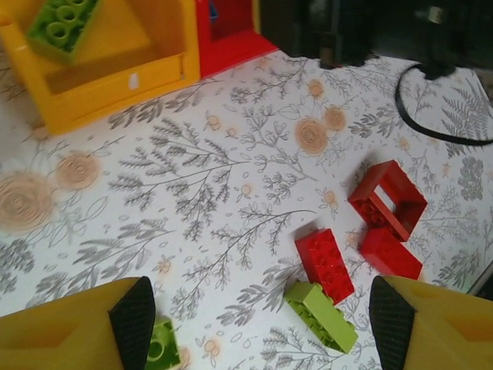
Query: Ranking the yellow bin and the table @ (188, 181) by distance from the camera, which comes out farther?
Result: The table.
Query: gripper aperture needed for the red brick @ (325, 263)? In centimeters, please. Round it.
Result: 4 centimeters.
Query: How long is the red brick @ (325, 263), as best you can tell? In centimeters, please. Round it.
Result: 7 centimeters.
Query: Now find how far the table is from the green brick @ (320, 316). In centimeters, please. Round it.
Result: 16 centimeters.
